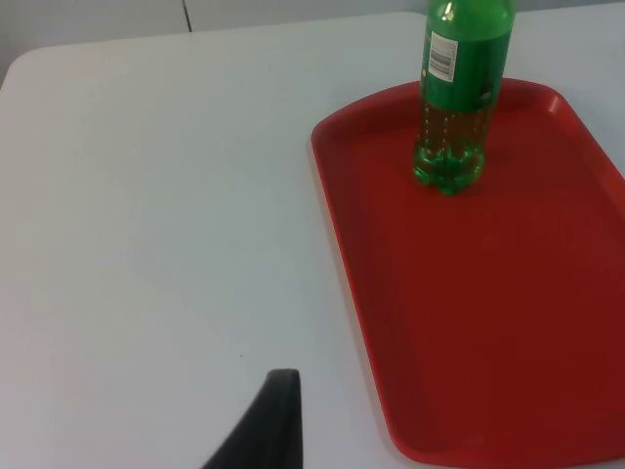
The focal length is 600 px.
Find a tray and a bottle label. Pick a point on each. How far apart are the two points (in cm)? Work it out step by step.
Tray: pixel (489, 287), depth ≈ 47.2 cm
Bottle label: pixel (463, 70), depth ≈ 43.4 cm
Offset in the image plane ≈ 16.2 cm
Depth offset = 47.2 - 43.4 = 3.8 cm
Distance = √(offset in the image plane² + depth offset²) = √(16.2² + 3.8²) = 16.6 cm
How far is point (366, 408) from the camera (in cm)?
41.2
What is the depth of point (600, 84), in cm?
63.2
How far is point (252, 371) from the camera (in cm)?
43.4
